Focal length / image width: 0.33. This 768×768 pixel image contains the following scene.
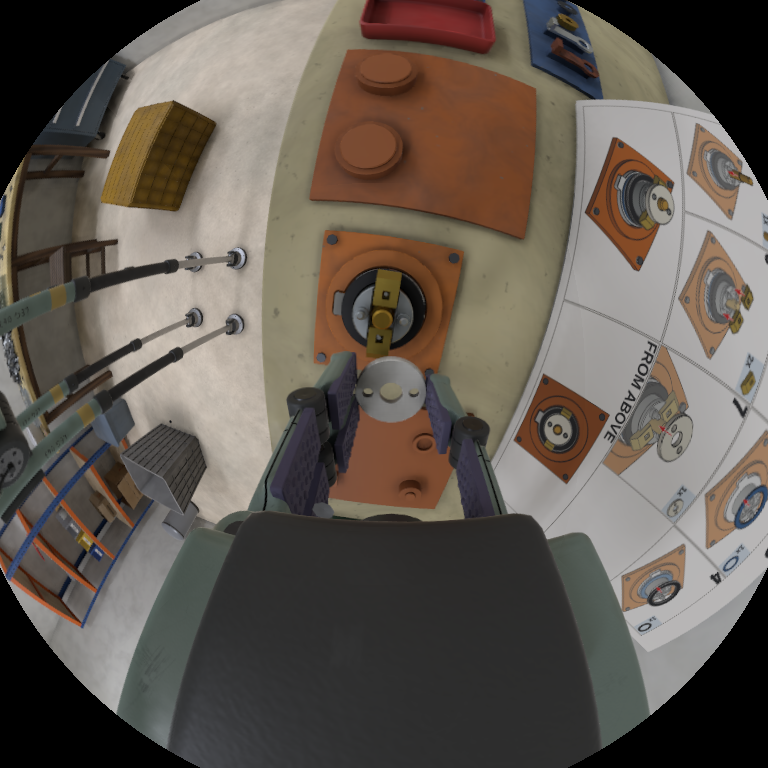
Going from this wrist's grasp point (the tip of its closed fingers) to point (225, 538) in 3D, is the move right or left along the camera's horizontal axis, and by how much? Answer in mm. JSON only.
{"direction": "left", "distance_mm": 34}

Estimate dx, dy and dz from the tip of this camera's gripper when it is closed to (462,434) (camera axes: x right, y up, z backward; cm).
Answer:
(2.6, -0.9, 3.9)

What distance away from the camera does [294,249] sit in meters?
0.166

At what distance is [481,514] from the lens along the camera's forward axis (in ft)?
0.202

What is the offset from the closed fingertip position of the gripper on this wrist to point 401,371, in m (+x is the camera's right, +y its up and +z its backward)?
(0.005, 0.017, -0.004)

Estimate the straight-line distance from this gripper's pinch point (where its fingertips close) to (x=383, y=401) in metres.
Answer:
0.013

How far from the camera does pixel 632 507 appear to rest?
0.370 feet

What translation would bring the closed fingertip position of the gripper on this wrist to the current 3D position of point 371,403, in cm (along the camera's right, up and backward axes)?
(-1.1, -0.1, -1.3)

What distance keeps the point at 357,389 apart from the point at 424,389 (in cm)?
3.7

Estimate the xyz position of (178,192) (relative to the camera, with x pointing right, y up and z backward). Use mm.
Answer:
(-950, 885, -669)

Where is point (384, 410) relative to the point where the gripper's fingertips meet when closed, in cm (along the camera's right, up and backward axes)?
(-0.4, -0.5, -1.5)

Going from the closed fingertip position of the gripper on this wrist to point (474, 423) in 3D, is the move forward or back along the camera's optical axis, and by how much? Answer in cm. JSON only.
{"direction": "back", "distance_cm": 3.5}

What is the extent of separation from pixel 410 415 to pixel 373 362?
3.9cm

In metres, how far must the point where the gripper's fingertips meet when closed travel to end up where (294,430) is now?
0.066

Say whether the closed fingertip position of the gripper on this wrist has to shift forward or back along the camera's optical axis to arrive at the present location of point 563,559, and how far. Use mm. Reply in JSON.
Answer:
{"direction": "back", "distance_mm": 102}

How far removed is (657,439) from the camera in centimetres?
10.2

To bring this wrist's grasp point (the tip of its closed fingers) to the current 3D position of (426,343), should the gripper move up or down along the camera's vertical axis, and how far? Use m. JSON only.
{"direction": "up", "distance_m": 0.040}

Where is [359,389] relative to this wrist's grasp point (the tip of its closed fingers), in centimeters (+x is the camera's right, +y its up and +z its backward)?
(-1.7, 0.7, -1.0)

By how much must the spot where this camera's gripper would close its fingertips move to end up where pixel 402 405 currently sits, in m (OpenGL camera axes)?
(0.007, -0.002, -0.014)

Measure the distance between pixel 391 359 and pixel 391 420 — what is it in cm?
3.8
